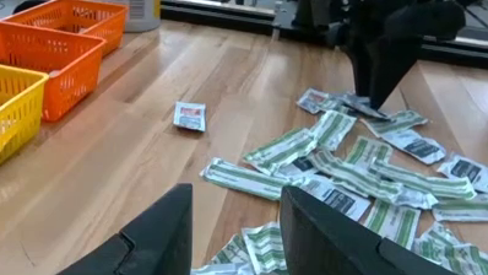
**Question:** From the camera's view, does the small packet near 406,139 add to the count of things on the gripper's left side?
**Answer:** no

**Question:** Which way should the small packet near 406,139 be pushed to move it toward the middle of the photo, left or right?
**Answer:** left

